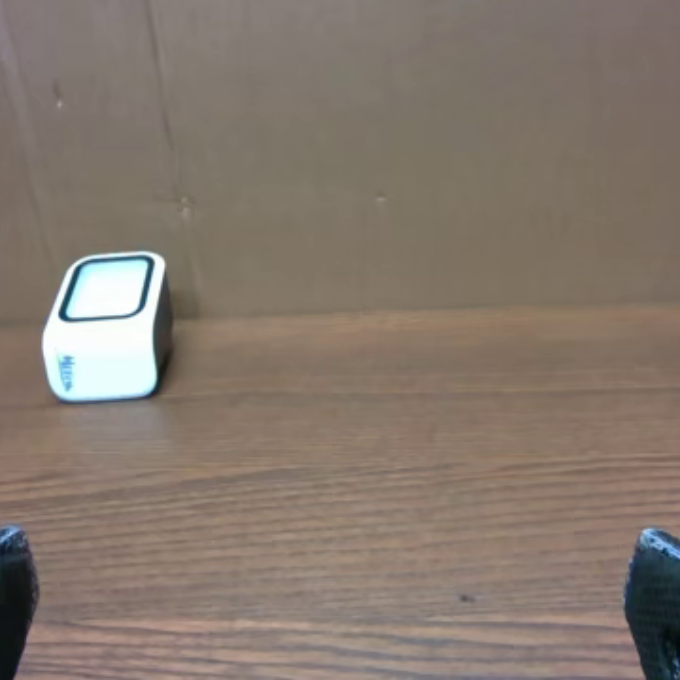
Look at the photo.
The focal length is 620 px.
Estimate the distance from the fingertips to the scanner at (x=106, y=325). Around 43.5 cm, I'd say.
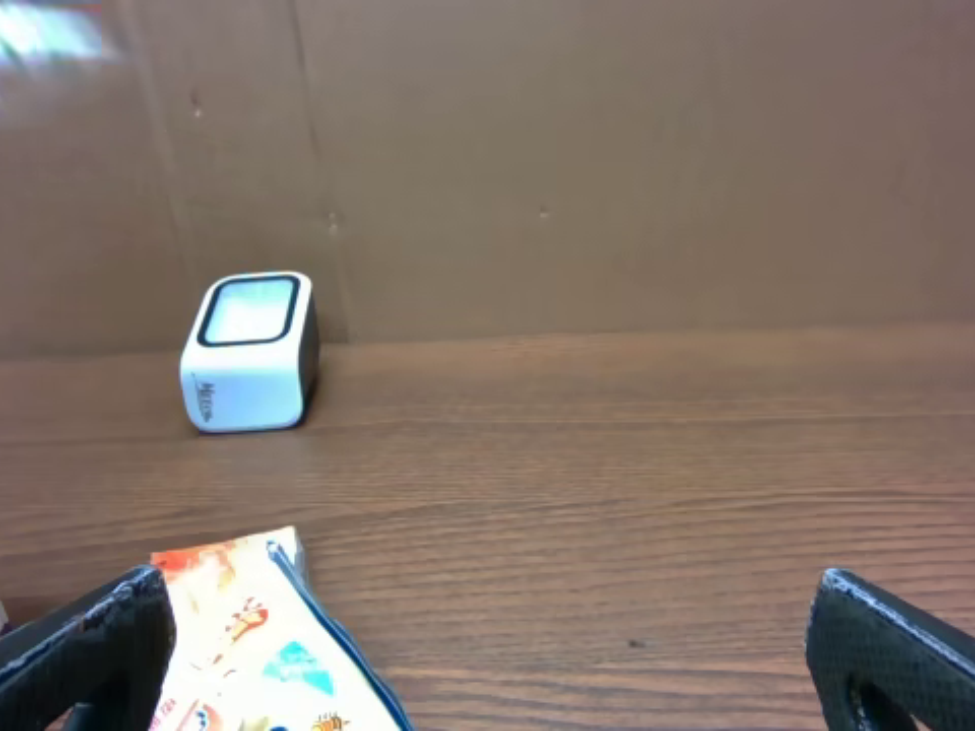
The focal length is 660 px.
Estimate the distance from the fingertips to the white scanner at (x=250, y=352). Around 43.1 cm, I'd say.
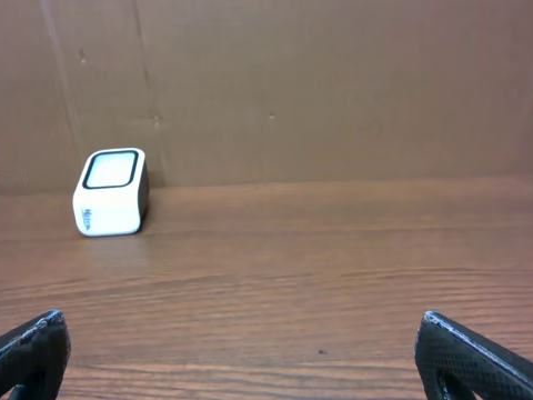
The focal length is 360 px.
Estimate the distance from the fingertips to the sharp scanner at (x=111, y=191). Around 43.5 cm, I'd say.
